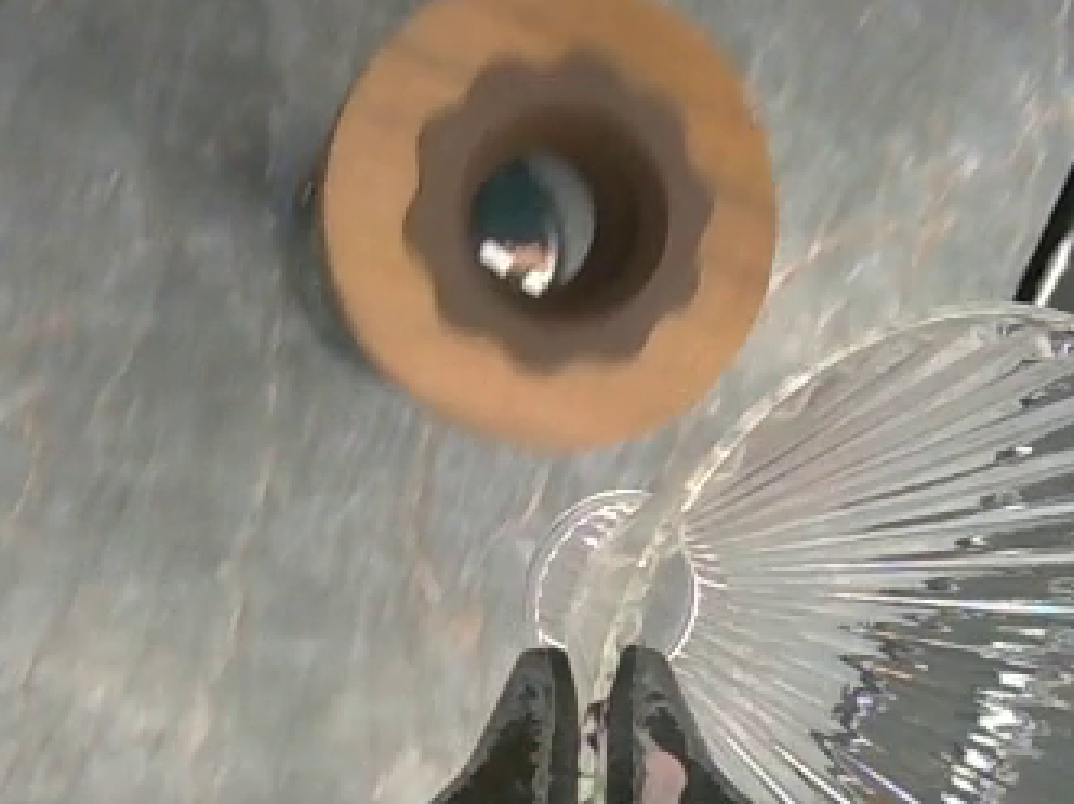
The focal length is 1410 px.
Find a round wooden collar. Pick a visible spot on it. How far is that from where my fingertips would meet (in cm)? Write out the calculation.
Where the fingertips would meet: at (594, 673), depth ≈ 14.9 cm
Round wooden collar: at (537, 69), depth ≈ 29.0 cm
Forward = object depth − fingertip depth = 29.0 − 14.9 = 14.1 cm
Right of the fingertips ≈ -1.4 cm
Down from the fingertips ≈ -10.7 cm
Straight-line distance = √(forward² + right² + down²) = √(14.1² + (-1.4)² + (-10.7)²) = 17.8 cm
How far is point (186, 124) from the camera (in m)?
0.403
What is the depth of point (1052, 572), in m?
0.186
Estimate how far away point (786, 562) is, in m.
0.193
